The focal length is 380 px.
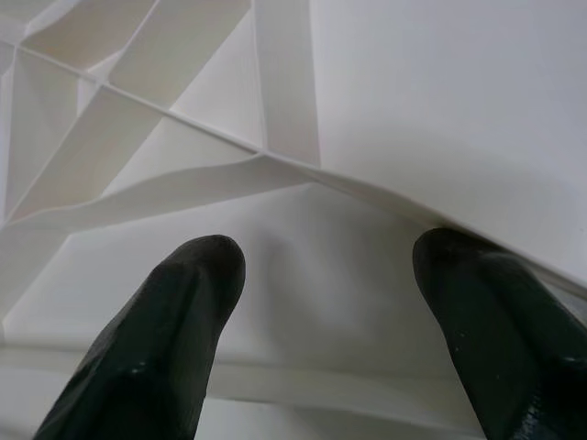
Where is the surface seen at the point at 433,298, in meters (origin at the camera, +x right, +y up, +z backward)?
(0.032, -0.019, -0.088)

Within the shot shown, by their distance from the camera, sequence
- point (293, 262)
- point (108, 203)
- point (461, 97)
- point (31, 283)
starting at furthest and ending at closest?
point (31, 283) > point (108, 203) > point (293, 262) > point (461, 97)

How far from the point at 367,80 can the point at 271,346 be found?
9.3 cm

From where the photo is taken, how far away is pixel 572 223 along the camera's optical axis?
8.0cm

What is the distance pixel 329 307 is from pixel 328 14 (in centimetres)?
10.1

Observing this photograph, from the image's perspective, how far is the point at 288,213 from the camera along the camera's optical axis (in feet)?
0.43

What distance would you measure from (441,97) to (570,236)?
0.05 m

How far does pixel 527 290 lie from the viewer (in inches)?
2.47

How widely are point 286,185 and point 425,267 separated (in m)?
0.06

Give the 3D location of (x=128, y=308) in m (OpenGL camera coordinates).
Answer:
(-0.029, -0.016, -0.065)

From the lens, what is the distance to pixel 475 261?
74mm

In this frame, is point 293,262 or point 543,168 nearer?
point 543,168

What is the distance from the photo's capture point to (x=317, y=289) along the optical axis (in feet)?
0.40

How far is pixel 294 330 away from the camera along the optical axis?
122 mm

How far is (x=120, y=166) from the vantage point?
6.54 inches

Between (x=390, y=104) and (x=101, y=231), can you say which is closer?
(x=390, y=104)

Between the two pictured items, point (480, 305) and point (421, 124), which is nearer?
point (480, 305)

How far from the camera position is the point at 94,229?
0.17 m

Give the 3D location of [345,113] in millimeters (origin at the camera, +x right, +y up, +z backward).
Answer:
(16, 34, -121)

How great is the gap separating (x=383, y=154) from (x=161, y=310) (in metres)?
0.08

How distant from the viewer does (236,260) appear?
0.10m

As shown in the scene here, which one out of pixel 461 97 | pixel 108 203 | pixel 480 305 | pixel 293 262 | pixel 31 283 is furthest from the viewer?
pixel 31 283

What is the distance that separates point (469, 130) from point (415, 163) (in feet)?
0.05
